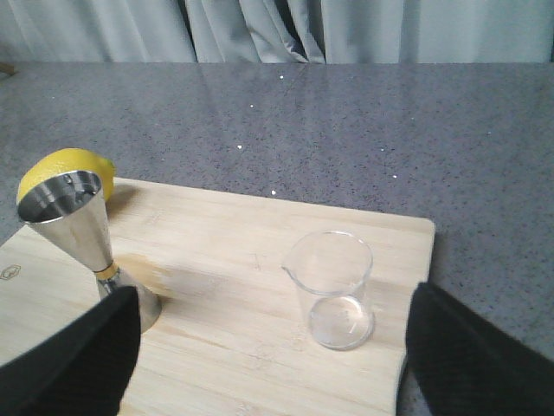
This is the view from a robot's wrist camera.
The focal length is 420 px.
camera range gap the spot at pixel (x=460, y=107) over the spot at pixel (x=245, y=273):
17 centimetres
closer: the spot at pixel (x=260, y=206) or the spot at pixel (x=221, y=61):
the spot at pixel (x=260, y=206)
the spot at pixel (x=128, y=46) behind the spot at pixel (x=51, y=201) (depth):
51 centimetres
d(the spot at pixel (x=460, y=107), the spot at pixel (x=128, y=46)):
59 centimetres
the spot at pixel (x=500, y=212) camera range:
36 centimetres
real distance the spot at pixel (x=245, y=273) to the spot at pixel (x=500, y=212):
22 centimetres
